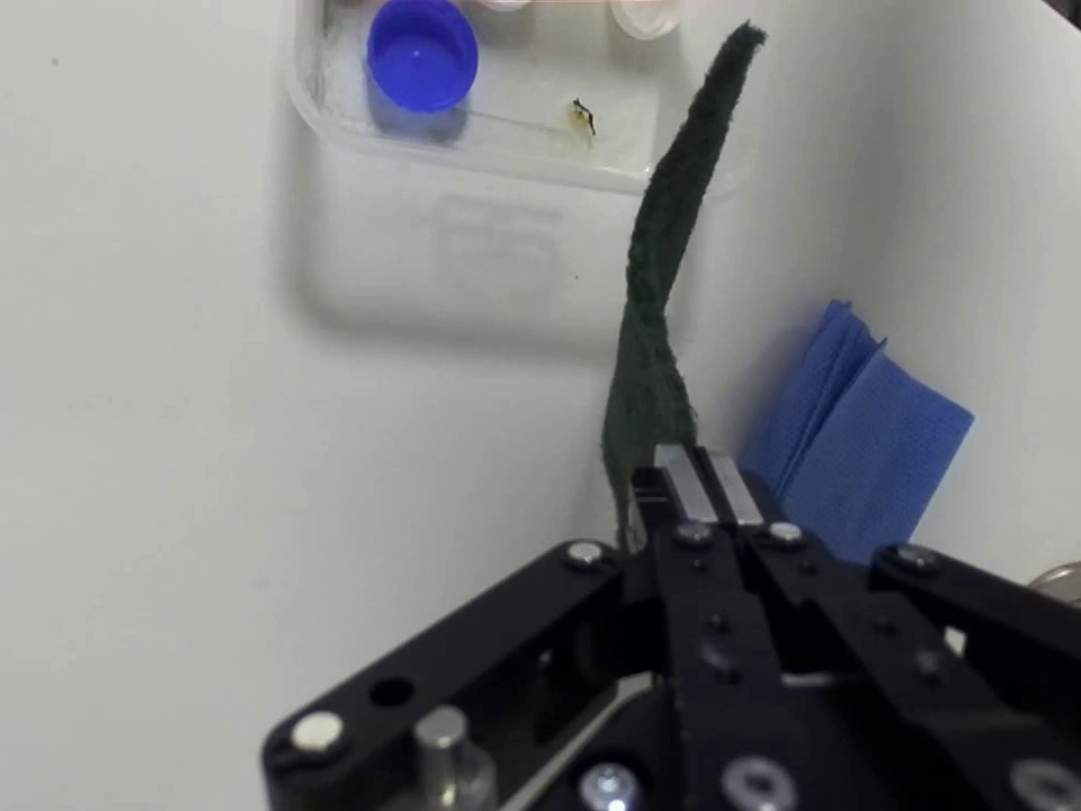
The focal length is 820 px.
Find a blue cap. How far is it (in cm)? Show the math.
Pixel: (421, 35)
Opposite edges: (367, 56), (478, 56)
Span in pixels = 478 − 367 = 111 px
True span ≈ 3.9 cm
Distance from the camera = focal length × true span / span in pixels = 820 × 3.9 / 111 = 28.8 cm
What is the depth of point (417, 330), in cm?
31.8
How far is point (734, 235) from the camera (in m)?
0.37
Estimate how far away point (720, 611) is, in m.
0.10
